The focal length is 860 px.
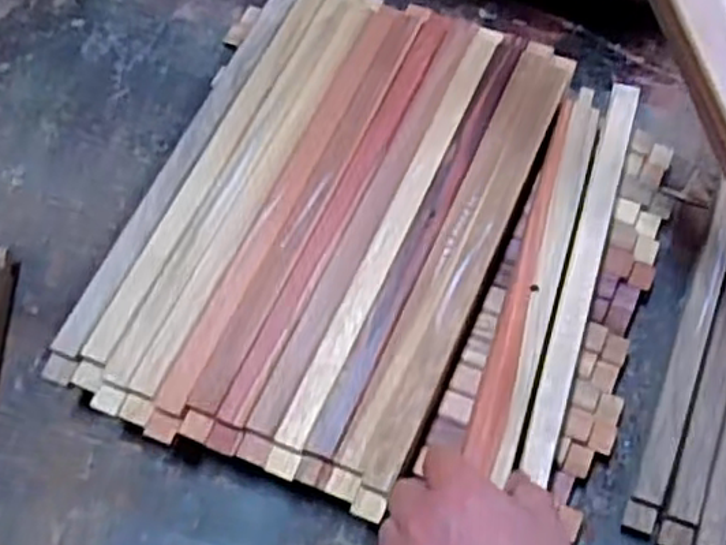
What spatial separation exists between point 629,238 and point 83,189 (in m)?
0.42

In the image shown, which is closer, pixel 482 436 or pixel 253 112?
pixel 482 436

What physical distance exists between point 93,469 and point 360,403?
19.7cm

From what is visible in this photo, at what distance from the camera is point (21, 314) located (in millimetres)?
656

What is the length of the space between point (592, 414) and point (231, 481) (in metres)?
0.25

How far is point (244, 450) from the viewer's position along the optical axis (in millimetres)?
543

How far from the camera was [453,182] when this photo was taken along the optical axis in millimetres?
599

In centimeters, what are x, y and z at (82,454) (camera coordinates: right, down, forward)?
(-18.9, 12.4, 60.7)

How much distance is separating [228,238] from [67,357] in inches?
5.02

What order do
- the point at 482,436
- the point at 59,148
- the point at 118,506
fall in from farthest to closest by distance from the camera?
the point at 59,148
the point at 118,506
the point at 482,436

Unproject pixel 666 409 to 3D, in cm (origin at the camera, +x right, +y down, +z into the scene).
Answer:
(20.0, 9.0, 54.6)

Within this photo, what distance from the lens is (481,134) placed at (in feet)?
2.02

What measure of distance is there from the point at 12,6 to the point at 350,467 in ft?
1.72

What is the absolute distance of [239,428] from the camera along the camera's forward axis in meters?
0.55

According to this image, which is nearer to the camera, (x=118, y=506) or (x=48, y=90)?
(x=118, y=506)

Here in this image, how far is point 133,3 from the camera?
76.7 cm

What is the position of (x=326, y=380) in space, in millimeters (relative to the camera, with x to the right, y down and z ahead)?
(-22, 68, 548)

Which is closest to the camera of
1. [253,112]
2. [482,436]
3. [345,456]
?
[482,436]

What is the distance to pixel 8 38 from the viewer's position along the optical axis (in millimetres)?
773

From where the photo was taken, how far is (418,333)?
55.1cm

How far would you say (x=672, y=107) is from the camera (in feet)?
2.23

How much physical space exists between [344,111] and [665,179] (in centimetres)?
24.8
